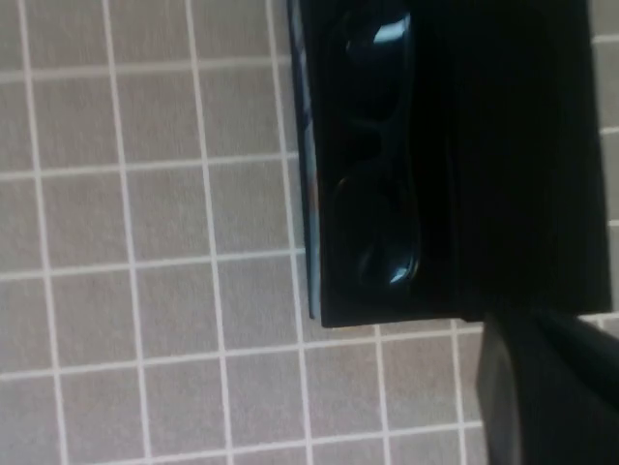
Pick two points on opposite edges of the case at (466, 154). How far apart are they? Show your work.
Actual size ≈ 13.7 cm
Edges: (301, 165), (599, 146)
Apparent size = √((599 − 301)² + (165 − 146)²) = 299 px
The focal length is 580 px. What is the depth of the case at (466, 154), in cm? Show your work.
Distance from the camera = focal length × actual size ÷ apparent size = 580 × 13.7 ÷ 299 = 26.6 cm
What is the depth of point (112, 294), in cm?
28.2
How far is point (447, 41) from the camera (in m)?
0.265
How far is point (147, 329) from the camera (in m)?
0.284
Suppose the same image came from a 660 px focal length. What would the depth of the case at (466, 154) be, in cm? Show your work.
Distance from the camera = focal length × actual size ÷ apparent size = 660 × 13.7 ÷ 299 = 30.2 cm
